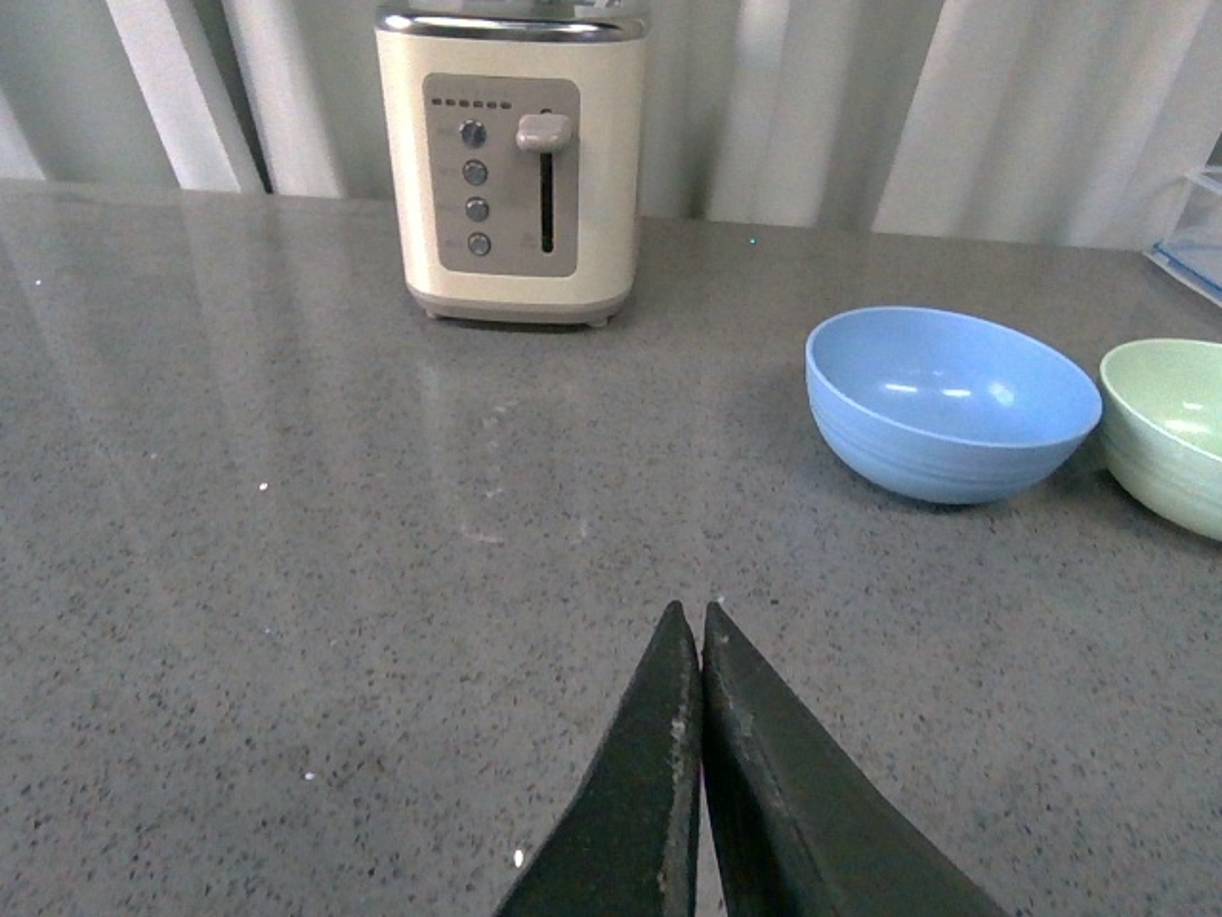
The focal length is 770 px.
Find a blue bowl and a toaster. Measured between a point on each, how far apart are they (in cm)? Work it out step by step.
Blue bowl: pixel (944, 405), depth ≈ 40.3 cm
Toaster: pixel (510, 96), depth ≈ 39.8 cm
Offset across the image ≈ 28.1 cm
Depth offset = 40.3 - 39.8 = 0.5 cm
Distance = sqrt(offset across the image^2 + depth offset^2) = sqrt(28.1^2 + 0.5^2) = 28.1 cm
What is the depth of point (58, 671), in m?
0.267
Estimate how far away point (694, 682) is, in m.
0.082
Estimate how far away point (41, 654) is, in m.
0.273
